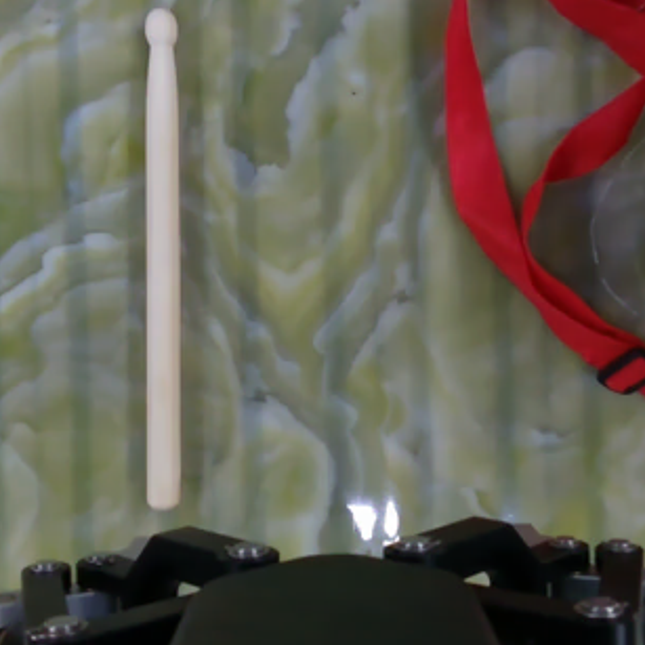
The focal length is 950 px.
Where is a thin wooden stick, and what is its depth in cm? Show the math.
Location: (158, 26)
Opposite edges: (162, 9), (162, 509)
Apparent size = 509 − 9 = 500 px
Actual size ≈ 22.9 cm
Depth = focal length × actual size / apparent size = 950 × 22.9 / 500 = 43.5 cm
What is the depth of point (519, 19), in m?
0.447
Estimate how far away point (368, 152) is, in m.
0.447
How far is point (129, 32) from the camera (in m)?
0.444
